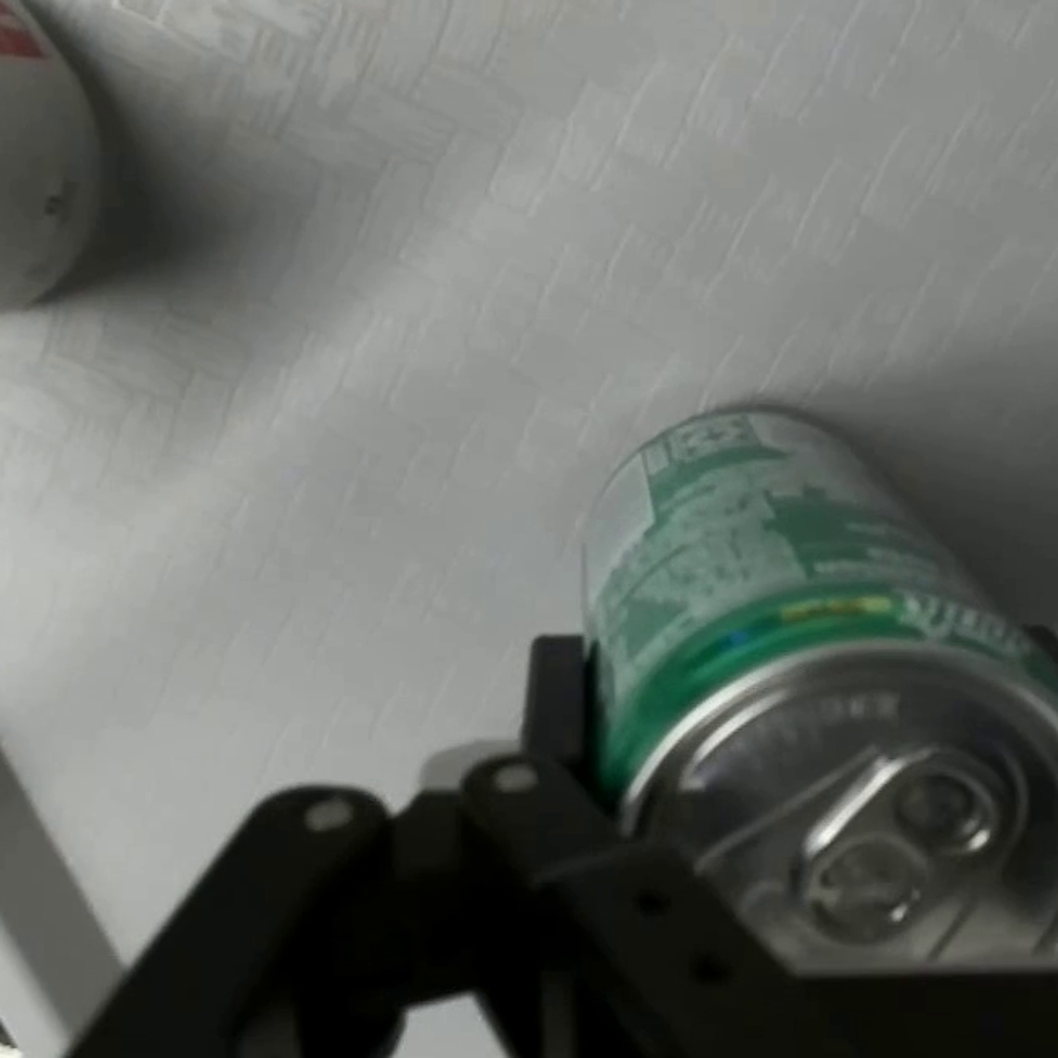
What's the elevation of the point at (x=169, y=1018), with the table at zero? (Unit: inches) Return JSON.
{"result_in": 5.4}
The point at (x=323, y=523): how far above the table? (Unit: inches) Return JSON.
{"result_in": 0.0}
